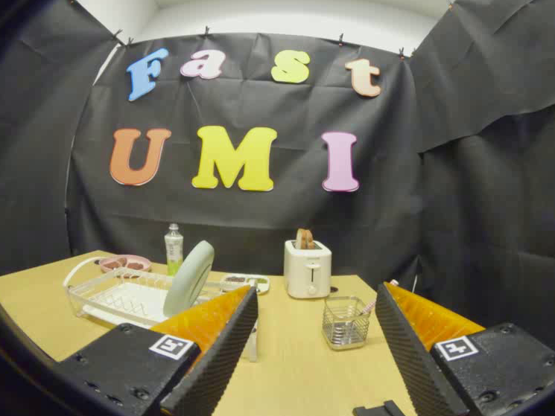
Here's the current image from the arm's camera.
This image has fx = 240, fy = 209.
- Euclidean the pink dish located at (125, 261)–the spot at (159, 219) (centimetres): 27.2
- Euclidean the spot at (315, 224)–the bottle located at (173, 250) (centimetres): 58.2
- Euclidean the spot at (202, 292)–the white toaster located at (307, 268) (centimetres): 31.2
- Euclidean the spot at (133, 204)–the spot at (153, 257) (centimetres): 27.9
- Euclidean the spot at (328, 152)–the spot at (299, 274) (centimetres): 64.0
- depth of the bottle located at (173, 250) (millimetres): 721
